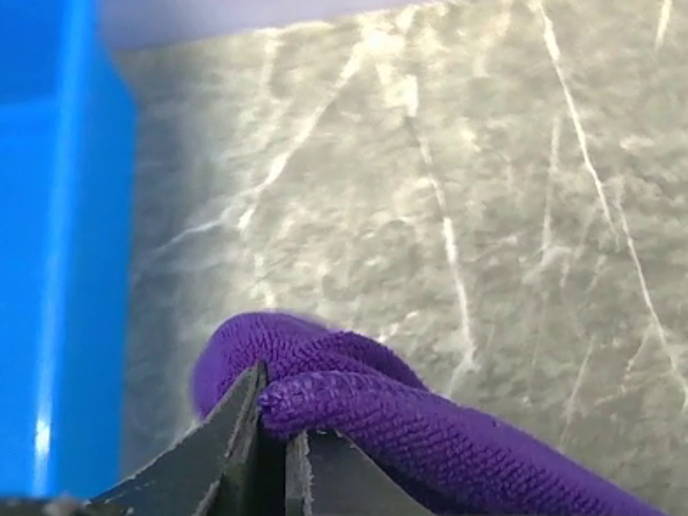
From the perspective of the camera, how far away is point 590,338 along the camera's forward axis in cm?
42.1

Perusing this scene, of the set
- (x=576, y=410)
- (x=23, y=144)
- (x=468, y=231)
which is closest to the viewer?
(x=576, y=410)

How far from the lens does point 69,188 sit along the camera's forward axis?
0.37 metres

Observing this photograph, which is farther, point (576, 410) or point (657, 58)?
point (657, 58)

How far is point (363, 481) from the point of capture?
85 millimetres

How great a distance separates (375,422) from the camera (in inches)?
4.45

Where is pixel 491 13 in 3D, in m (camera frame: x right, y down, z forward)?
(0.103, -0.171, 0.498)

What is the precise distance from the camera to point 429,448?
11.4 centimetres

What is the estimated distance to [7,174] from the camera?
0.53 meters

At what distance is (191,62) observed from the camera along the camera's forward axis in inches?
21.02

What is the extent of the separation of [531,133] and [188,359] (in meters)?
0.28

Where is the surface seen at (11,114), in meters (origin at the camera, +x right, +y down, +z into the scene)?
(-0.268, -0.116, 0.546)

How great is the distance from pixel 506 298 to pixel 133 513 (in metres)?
0.39

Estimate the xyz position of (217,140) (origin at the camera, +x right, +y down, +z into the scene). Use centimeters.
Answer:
(-9.3, -8.6, 50.9)

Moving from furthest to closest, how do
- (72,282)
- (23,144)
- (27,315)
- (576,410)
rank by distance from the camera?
(23,144), (27,315), (576,410), (72,282)

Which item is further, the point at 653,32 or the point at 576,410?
the point at 653,32

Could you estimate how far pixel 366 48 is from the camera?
1.668 ft

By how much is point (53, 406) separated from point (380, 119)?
11.32 inches

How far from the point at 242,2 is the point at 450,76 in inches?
6.30

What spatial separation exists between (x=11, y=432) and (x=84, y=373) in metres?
0.14

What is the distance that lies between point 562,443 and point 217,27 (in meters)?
0.39

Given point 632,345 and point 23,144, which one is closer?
point 632,345

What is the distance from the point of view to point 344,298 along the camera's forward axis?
457 mm
